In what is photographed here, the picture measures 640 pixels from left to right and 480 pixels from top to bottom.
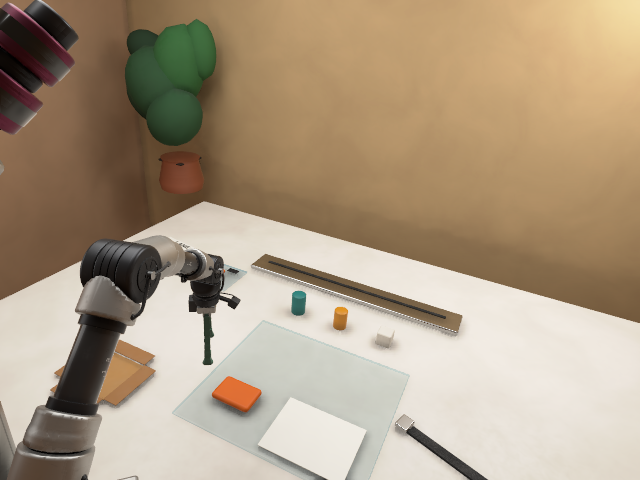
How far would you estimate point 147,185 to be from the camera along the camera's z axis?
3242 mm

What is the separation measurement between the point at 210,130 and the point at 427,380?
82.13 inches

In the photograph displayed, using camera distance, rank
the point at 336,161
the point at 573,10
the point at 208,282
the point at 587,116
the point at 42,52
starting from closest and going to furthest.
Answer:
the point at 42,52
the point at 208,282
the point at 573,10
the point at 587,116
the point at 336,161

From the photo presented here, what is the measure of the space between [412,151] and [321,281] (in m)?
0.902

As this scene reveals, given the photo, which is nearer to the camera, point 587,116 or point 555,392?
point 555,392

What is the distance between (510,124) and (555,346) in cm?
103.0

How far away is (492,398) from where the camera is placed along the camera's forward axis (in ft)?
4.612

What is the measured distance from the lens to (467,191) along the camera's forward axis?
7.402 ft

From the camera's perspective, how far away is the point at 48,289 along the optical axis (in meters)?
1.733

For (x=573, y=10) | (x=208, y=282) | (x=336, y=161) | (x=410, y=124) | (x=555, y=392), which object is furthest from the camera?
(x=336, y=161)

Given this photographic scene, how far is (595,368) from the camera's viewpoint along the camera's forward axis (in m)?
1.574

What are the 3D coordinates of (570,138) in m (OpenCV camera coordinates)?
(1.139, -0.461, 1.968)

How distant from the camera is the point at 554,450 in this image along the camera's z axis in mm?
1248

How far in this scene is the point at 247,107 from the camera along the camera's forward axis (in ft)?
8.591

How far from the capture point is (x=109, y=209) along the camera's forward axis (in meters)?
2.997

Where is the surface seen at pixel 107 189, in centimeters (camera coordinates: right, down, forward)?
(-144.2, -34.3, 293.8)

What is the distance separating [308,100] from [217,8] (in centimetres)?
73.7

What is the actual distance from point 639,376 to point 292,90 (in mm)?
2072

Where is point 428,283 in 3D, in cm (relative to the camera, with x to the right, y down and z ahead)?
(50.2, 20.1, 200.3)

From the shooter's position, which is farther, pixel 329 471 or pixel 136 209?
pixel 136 209

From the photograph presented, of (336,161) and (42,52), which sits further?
(336,161)

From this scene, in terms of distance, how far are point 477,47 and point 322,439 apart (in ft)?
5.855

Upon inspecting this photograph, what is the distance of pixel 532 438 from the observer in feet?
4.196
